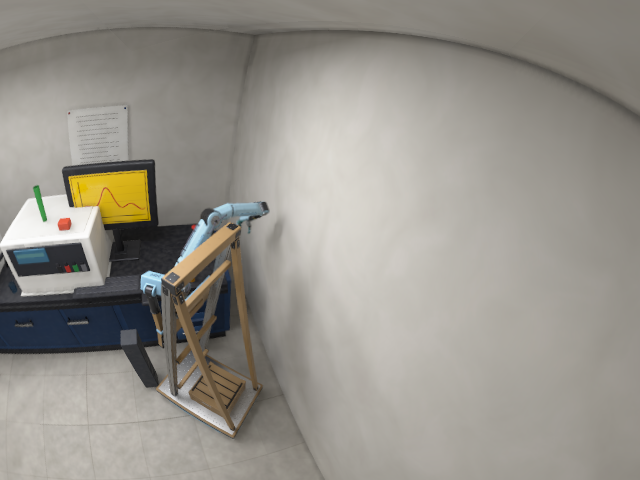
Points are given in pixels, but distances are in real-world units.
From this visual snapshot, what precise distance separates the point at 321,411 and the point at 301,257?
1.044m

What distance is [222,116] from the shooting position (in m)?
2.849

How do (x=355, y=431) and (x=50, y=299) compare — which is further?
(x=50, y=299)

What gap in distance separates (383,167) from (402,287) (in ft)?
1.449

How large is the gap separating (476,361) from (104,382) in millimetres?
2796

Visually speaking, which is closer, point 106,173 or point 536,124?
point 536,124

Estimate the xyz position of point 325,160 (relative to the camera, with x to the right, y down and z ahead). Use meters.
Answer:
(0.027, -0.394, 1.343)

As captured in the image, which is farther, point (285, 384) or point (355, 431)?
point (285, 384)

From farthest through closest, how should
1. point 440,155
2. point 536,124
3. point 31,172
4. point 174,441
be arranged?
point 31,172 → point 174,441 → point 440,155 → point 536,124

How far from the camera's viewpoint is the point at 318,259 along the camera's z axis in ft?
4.869

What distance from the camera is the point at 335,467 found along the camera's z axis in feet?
4.939

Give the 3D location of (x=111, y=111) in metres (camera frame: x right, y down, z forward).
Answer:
(-2.220, -1.368, 2.161)

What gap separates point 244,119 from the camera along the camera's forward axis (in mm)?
2712

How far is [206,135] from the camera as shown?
2905 mm

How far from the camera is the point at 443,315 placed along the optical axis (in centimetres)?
79.1

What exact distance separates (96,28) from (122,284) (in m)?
2.363

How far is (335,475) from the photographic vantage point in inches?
59.68

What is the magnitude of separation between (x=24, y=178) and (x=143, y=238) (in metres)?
2.092

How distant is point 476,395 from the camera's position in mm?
664

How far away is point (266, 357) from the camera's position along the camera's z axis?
254.7 cm

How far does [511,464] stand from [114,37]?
3.960 metres

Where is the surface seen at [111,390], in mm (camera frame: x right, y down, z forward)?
(-1850, 1335, 1728)

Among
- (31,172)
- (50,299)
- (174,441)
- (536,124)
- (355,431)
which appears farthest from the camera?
(31,172)
